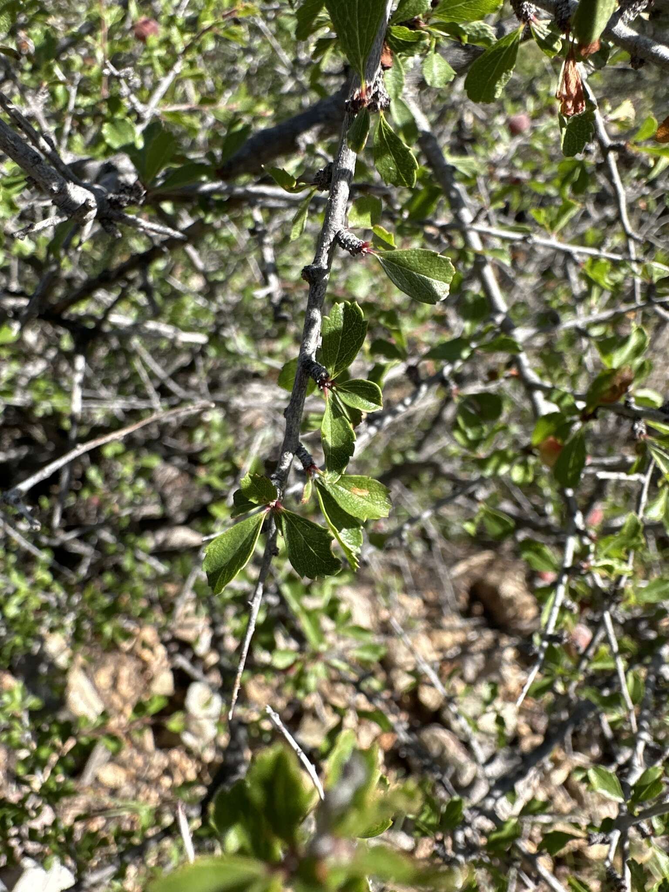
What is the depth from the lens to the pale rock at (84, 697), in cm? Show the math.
Opposite edges: (68, 670), (96, 719)
Physical span across the view ≈ 2.5 cm
Span in pixels = sqrt((96 - 68)^2 + (719 - 670)^2) = 56 px
Focal length ≈ 950 px
Depth = focal length * physical span / span in pixels = 950 * 2.5 / 56 = 42.4 cm
